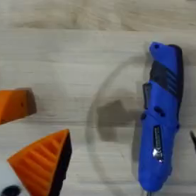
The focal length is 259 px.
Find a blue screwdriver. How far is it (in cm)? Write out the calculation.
Pixel: (160, 116)
Endpoints: (155, 191), (166, 44)
Size in pixels = sqrt((166 - 155)^2 + (191 - 44)^2) = 147 px
True size: about 19.8 cm
Distance from the camera = focal length * true size / size in pixels = 259 * 19.8 / 147 = 34.9 cm
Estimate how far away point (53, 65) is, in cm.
37.2
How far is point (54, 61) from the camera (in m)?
0.371
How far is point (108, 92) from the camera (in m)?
0.377
